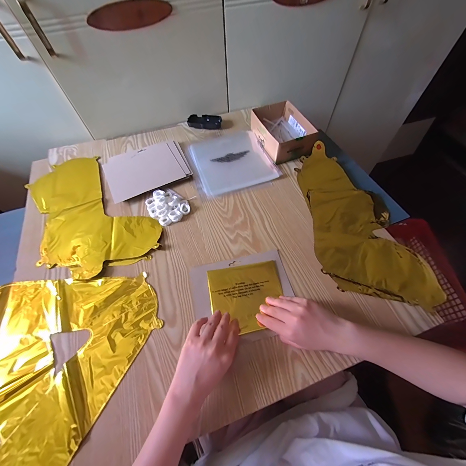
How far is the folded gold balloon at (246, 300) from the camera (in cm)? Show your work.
Edge pixels: (210, 303), (283, 291)
Physical size: about 14.3 cm
Size in the image = sqrt((283 - 210)^2 + (303 - 291)^2) = 74 px
Focal length: about 220 px
Distance from the camera = focal length * physical size / size in the image = 220 * 14.3 / 74 = 42.5 cm
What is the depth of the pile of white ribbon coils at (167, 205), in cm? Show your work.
Edge pixels: (152, 193), (182, 217)
Physical size: about 9.4 cm
Size in the image = sqrt((182 - 152)^2 + (217 - 193)^2) = 38 px
Distance from the camera = focal length * physical size / size in the image = 220 * 9.4 / 38 = 54.4 cm
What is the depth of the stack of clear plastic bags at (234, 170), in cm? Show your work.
Edge pixels: (203, 189), (278, 168)
Physical size: about 22.5 cm
Size in the image = sqrt((278 - 203)^2 + (189 - 168)^2) = 78 px
Distance from the camera = focal length * physical size / size in the image = 220 * 22.5 / 78 = 63.5 cm
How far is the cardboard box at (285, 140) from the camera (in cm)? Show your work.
Edge pixels: (265, 105), (304, 156)
Physical size: about 18.8 cm
Size in the image = sqrt((304 - 265)^2 + (156 - 105)^2) = 64 px
Distance from the camera = focal length * physical size / size in the image = 220 * 18.8 / 64 = 64.6 cm
